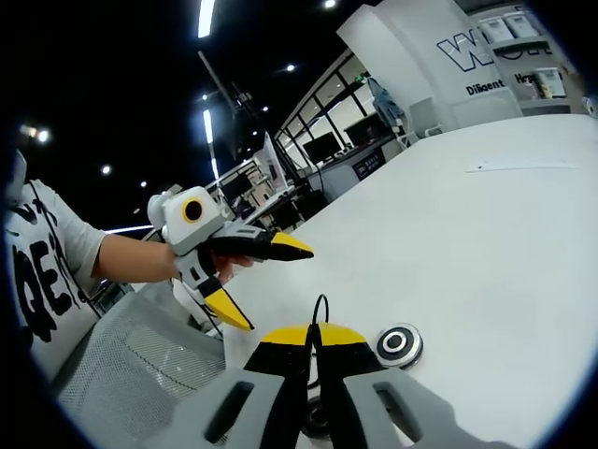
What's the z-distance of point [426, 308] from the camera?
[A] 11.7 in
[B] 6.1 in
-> [B] 6.1 in
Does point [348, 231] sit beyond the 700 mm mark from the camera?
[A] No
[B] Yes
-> [A] No
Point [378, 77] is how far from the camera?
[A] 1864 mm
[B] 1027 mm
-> [A] 1864 mm
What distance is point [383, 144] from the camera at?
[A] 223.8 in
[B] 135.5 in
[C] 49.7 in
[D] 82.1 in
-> [D] 82.1 in
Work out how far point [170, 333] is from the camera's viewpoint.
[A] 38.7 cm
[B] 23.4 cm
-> [B] 23.4 cm
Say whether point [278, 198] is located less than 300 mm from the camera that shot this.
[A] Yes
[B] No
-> [B] No
